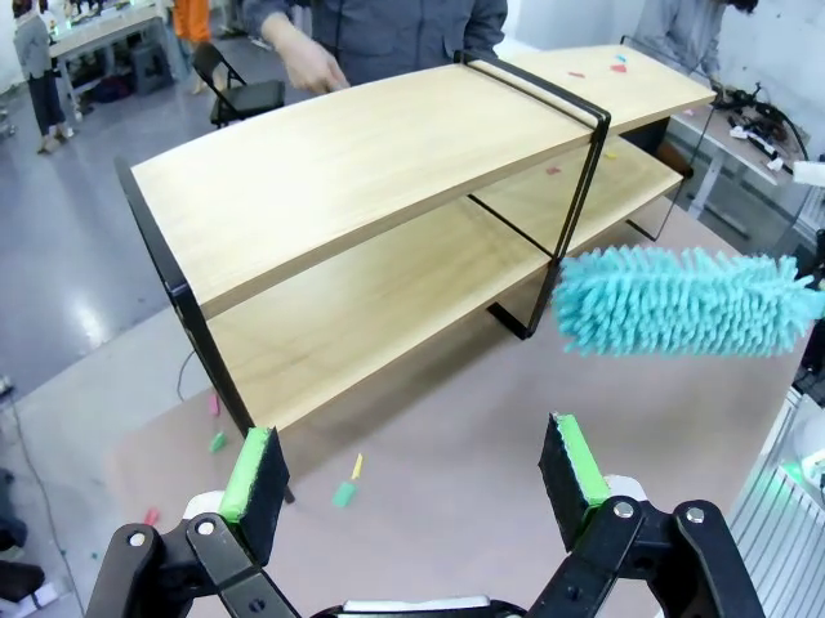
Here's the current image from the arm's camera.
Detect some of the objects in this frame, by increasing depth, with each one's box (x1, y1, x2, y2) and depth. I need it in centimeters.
1. teal microfiber duster: [553, 247, 825, 357]; 38.0 cm
2. green paper scrap: [333, 482, 357, 509]; 51.8 cm
3. white desk: [107, 313, 804, 615]; 53.4 cm
4. white desk: [672, 106, 791, 232]; 149.3 cm
5. black folding chair: [192, 42, 285, 129]; 213.1 cm
6. white desk: [50, 3, 166, 109]; 226.5 cm

